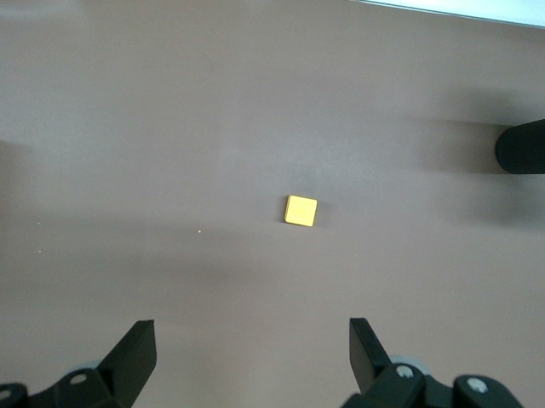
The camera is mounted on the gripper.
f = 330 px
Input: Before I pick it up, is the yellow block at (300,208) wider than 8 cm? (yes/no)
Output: No
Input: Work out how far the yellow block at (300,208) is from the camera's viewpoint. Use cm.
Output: 60.8
